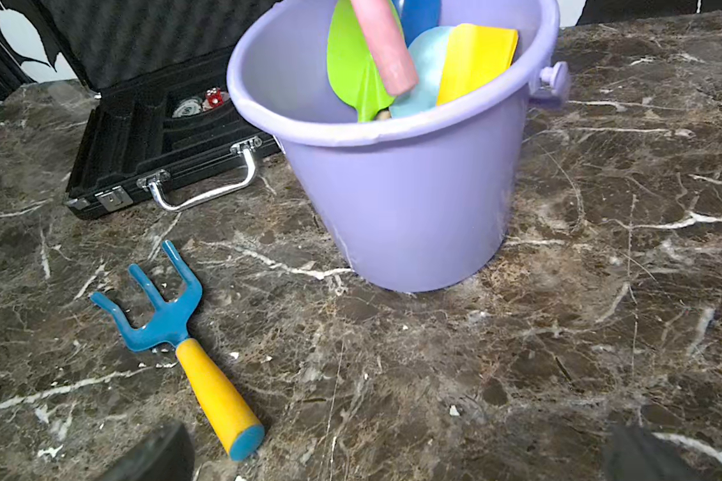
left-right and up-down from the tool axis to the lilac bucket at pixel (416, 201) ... 0.5 inches right / 1.2 inches down
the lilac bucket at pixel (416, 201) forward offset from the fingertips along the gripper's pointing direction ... 6.7 inches
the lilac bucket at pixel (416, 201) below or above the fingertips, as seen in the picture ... above
